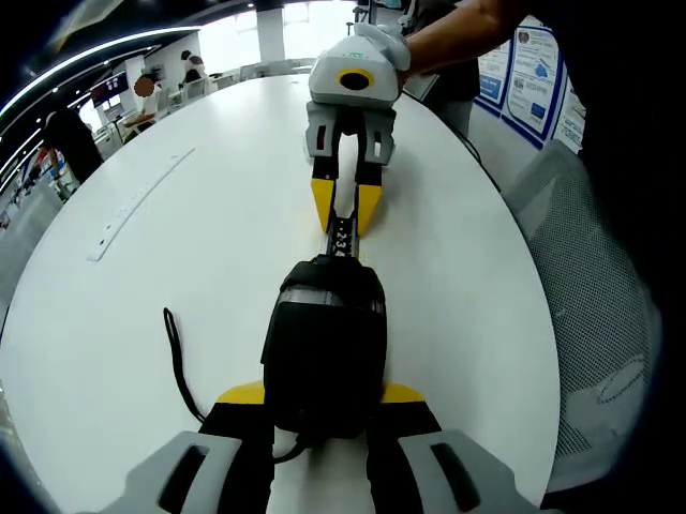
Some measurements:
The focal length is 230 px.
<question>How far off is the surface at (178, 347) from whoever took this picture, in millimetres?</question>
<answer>Approx. 149 millimetres.</answer>
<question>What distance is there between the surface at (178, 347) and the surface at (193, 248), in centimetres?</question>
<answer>Approx. 10.8 centimetres.</answer>
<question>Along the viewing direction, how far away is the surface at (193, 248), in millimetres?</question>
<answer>Approx. 210 millimetres.</answer>
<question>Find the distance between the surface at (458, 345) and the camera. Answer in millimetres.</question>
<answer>Approx. 151 millimetres.</answer>
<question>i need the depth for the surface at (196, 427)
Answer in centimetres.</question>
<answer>Approx. 11.5 centimetres.</answer>
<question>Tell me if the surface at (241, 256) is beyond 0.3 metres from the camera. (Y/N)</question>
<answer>N.</answer>
